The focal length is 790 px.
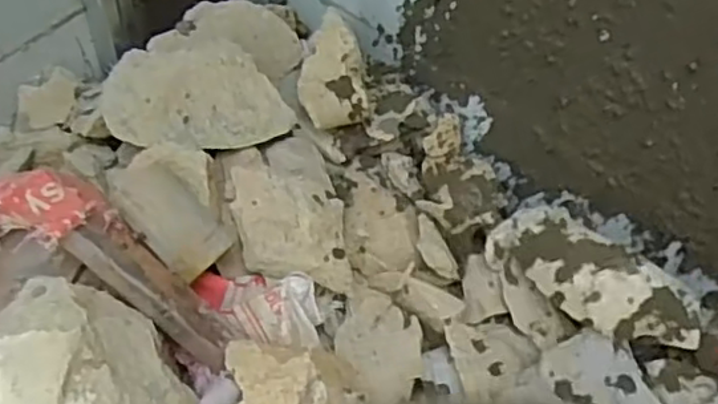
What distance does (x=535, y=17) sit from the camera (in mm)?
744

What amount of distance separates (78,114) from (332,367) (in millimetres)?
403

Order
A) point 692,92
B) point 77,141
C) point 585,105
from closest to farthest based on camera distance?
point 692,92
point 585,105
point 77,141

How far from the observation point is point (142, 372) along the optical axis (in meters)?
0.605

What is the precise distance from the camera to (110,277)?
69.2 centimetres

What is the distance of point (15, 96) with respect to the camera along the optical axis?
33.29 inches

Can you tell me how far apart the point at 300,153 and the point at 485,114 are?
206 mm

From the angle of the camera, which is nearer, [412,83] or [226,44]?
[226,44]

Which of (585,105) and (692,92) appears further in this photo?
(585,105)

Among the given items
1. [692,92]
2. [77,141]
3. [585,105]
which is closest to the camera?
[692,92]

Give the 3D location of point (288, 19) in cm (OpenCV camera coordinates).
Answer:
(-8.3, -21.4, 91.9)

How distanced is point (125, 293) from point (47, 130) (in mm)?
262

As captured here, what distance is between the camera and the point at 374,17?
2.896ft

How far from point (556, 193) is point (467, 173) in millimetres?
105

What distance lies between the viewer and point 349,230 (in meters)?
0.838

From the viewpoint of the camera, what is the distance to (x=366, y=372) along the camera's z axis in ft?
2.543

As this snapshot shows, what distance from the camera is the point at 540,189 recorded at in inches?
35.10

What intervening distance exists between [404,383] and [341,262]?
131 mm

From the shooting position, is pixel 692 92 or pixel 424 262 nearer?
pixel 692 92

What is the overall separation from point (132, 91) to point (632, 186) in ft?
1.669

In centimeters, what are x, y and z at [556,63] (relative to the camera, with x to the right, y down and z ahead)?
(18.7, -13.2, 76.2)

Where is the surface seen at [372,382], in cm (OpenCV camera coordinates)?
(1.2, 17.2, 76.9)

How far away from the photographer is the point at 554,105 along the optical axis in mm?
797
